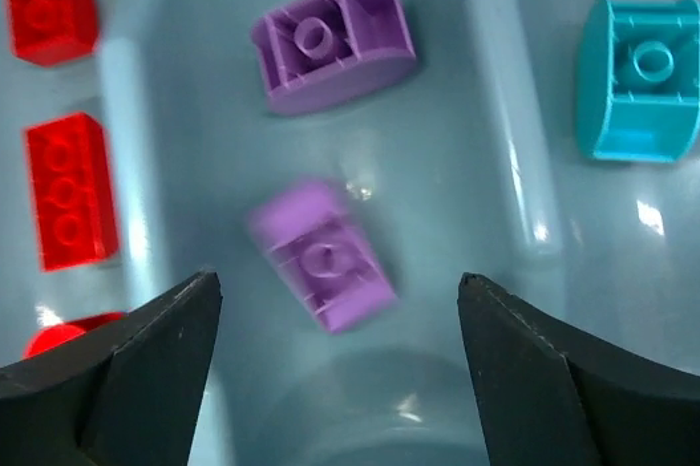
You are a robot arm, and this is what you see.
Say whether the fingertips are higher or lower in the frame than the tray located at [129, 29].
lower
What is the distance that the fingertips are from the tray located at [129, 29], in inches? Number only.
4
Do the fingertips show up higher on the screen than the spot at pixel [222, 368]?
yes
